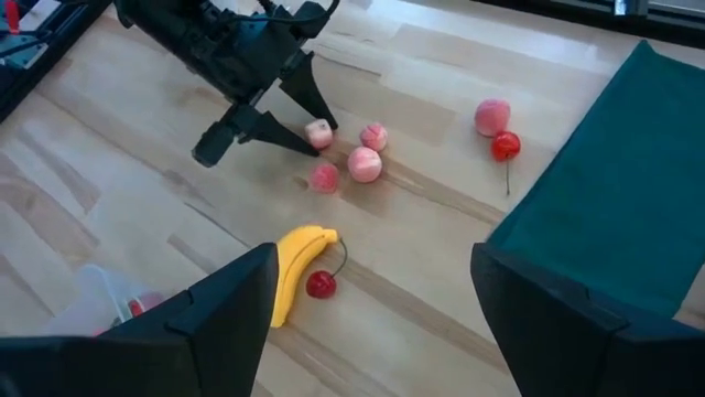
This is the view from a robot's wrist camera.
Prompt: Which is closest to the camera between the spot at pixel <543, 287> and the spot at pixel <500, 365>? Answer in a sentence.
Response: Looking at the spot at pixel <543, 287> and the spot at pixel <500, 365>, the camera sits closer to the spot at pixel <543, 287>.

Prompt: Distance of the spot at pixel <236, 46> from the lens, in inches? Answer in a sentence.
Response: The estimated depth of the spot at pixel <236, 46> from the camera is 11.2 inches.

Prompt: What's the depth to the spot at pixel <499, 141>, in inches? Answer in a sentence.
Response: The spot at pixel <499, 141> sits 12.4 inches from the camera.

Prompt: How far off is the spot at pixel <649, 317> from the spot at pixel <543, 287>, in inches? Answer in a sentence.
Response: The spot at pixel <649, 317> lies at a distance from the spot at pixel <543, 287> of about 0.7 inches.

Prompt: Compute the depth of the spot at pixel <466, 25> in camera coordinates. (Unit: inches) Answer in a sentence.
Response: From the viewpoint of this photo, the spot at pixel <466, 25> is 15.5 inches away.

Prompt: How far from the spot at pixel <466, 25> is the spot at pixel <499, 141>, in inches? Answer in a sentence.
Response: As the crow flies, the spot at pixel <499, 141> to the spot at pixel <466, 25> is 6.3 inches.

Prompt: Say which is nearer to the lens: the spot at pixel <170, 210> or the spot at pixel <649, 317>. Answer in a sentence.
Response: Looking at the spot at pixel <170, 210> and the spot at pixel <649, 317>, the camera sits closer to the spot at pixel <649, 317>.

